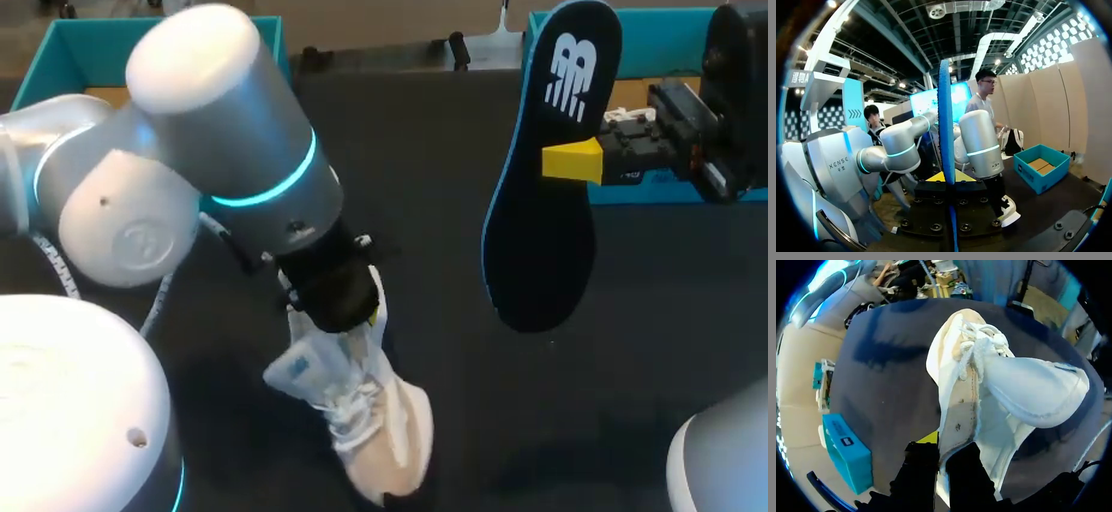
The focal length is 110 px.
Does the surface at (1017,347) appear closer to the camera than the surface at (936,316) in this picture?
yes

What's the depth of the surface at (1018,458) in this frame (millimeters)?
196 mm

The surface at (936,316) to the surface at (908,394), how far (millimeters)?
248 mm

